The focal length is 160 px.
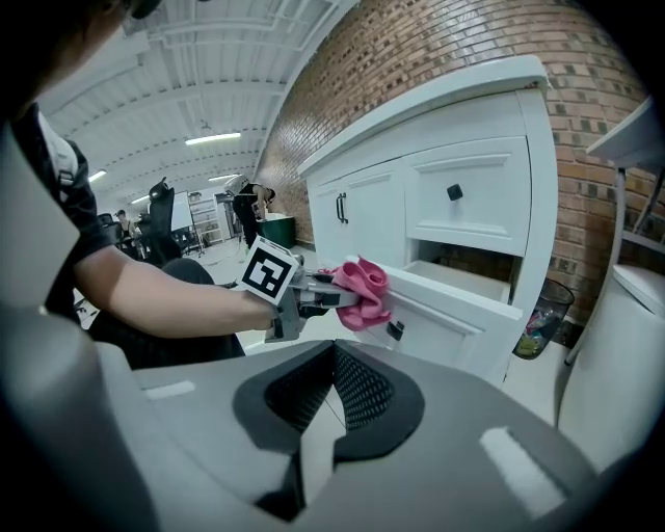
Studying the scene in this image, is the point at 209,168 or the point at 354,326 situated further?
the point at 209,168

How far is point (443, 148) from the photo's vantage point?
25.5 centimetres

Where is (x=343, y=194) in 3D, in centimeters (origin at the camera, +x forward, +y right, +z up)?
(61.1, 3.8, 28.9)

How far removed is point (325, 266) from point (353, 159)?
1.972 feet

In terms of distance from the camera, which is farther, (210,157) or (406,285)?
(210,157)

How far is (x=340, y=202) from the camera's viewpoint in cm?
63.2

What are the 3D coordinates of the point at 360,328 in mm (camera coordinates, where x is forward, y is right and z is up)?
(252, 43, -108)

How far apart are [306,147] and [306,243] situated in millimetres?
1383

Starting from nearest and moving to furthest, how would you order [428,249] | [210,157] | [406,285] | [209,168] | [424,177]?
1. [406,285]
2. [424,177]
3. [428,249]
4. [210,157]
5. [209,168]

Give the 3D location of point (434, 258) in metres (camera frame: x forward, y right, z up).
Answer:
(0.525, 0.374, 0.026)

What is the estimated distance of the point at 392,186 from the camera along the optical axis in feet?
1.348

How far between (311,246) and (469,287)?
2117 mm

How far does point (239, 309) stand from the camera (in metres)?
0.198

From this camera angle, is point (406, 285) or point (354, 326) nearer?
point (406, 285)

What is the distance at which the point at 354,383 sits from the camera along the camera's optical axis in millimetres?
78

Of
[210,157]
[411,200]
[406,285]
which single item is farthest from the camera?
[210,157]

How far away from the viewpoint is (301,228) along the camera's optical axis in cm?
245.7

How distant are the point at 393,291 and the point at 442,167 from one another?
11.84 inches

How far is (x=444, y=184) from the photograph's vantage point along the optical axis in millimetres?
289

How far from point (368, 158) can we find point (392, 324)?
0.489m

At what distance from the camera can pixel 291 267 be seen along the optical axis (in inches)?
7.76

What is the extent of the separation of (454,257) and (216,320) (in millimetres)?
945

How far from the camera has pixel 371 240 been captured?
1.808 ft
